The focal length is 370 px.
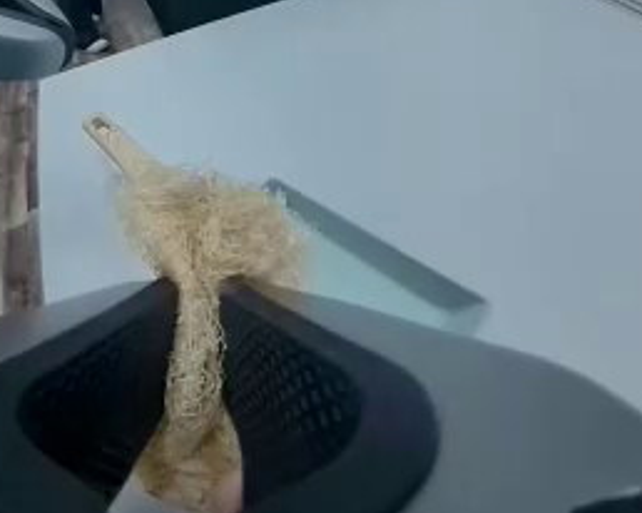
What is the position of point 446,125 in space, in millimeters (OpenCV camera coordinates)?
(134, -124, 381)

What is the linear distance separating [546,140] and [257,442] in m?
0.40

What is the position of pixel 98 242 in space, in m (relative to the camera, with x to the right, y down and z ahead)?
(-0.185, -0.001, 0.291)

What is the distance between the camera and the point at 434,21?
0.50 metres

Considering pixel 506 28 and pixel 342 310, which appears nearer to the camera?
pixel 342 310

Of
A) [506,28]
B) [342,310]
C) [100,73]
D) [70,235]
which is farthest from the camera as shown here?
[506,28]

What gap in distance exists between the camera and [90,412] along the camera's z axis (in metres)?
0.07

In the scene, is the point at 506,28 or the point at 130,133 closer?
the point at 130,133

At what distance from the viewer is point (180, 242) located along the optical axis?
0.374 ft

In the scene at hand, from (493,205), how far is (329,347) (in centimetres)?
29.5

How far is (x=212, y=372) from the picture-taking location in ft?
0.37

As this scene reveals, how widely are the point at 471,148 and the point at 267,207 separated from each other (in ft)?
1.00

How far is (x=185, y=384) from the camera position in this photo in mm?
108

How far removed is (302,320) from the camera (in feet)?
0.30

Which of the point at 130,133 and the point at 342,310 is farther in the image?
the point at 130,133

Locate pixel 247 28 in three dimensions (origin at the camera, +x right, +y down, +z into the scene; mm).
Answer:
(-96, -330, 479)

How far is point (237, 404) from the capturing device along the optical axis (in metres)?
0.11

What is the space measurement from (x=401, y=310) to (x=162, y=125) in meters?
0.30

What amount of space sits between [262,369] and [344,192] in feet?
0.84

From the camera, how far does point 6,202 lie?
1.06 metres

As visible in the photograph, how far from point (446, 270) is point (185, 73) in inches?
14.66

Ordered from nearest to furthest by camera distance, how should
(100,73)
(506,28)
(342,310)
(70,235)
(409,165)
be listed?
(342,310)
(70,235)
(409,165)
(100,73)
(506,28)

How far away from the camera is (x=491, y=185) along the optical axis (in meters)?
0.34
